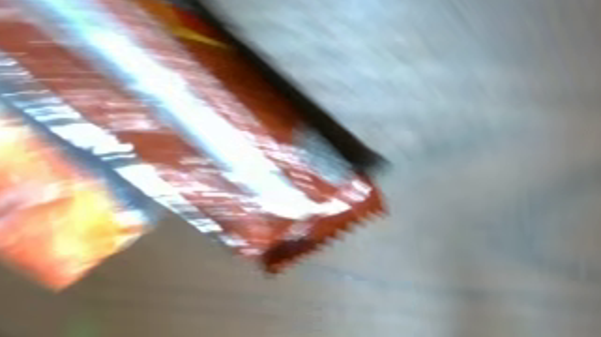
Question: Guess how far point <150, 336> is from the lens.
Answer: 0.262 m

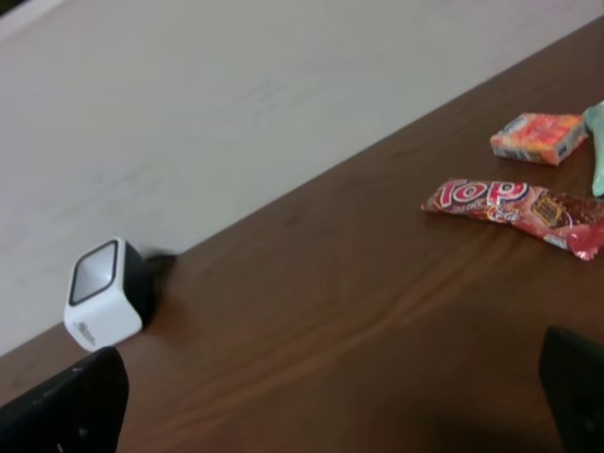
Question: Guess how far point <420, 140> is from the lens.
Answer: 0.539 m

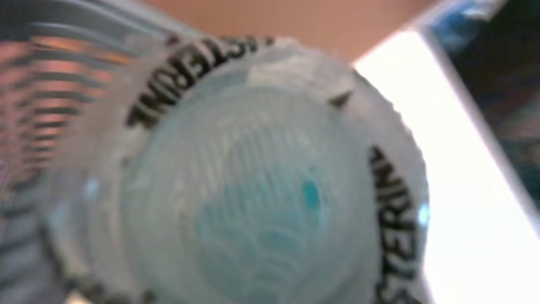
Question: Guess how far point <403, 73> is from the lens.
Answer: 0.657 m

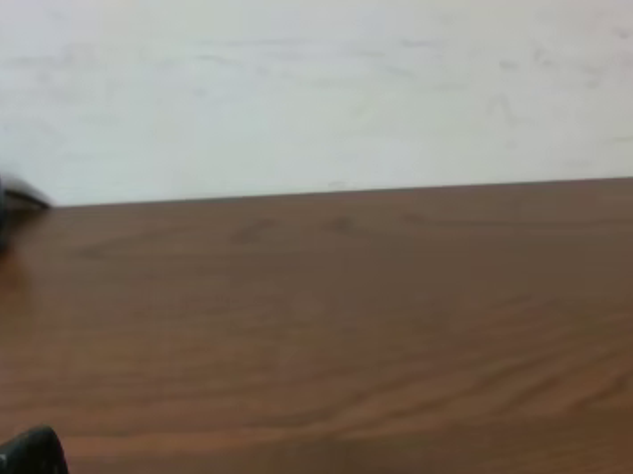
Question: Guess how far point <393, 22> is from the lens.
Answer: 0.533 m

